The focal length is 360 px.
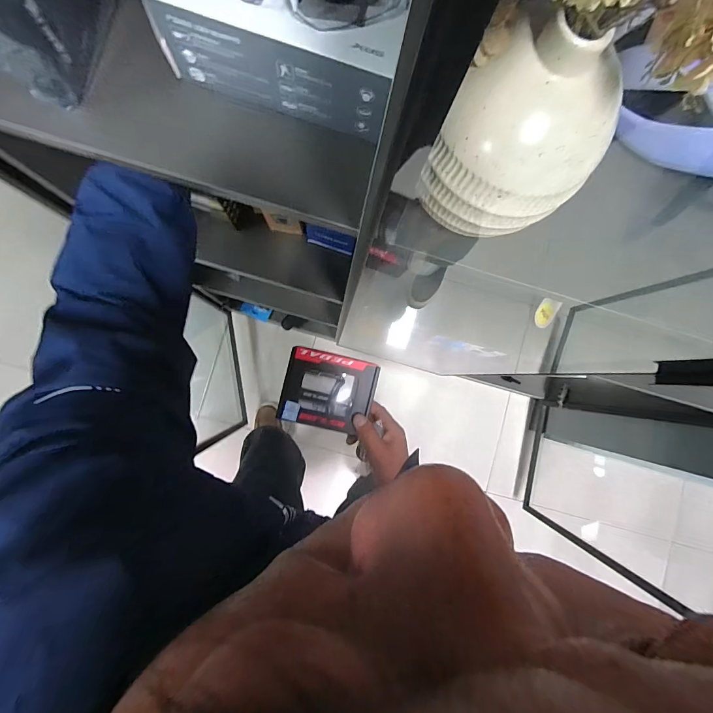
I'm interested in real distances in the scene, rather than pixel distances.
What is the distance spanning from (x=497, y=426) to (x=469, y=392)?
0.166m

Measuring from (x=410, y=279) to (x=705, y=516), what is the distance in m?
1.531

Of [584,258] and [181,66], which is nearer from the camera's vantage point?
[181,66]

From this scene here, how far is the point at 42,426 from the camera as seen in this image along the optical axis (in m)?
0.235

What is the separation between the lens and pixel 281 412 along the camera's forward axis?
0.538 m

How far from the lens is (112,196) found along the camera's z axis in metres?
0.348

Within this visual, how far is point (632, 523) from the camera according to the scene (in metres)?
1.505

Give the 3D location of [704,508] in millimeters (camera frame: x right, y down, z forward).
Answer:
(1402, 614, 1461)

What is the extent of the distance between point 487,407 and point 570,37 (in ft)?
4.186

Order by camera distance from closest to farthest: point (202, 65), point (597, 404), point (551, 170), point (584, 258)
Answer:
point (551, 170) < point (202, 65) < point (597, 404) < point (584, 258)

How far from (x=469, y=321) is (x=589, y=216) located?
0.687 m

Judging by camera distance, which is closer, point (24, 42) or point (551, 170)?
point (551, 170)

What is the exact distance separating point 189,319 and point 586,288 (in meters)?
1.569

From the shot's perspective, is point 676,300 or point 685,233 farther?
point 685,233

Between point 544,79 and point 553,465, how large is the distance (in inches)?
77.90

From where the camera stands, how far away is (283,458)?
2.784ft

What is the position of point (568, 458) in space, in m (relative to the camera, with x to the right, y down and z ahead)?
(1.042, 0.499, 1.784)

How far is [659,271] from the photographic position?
4.533 feet

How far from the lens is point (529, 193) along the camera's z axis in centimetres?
23.1

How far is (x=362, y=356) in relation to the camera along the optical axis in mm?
1374

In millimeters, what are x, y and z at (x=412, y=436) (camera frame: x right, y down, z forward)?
(217, 307, 1392)

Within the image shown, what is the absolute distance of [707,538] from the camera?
145.9 cm

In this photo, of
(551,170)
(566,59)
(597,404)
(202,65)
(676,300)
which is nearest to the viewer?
(566,59)
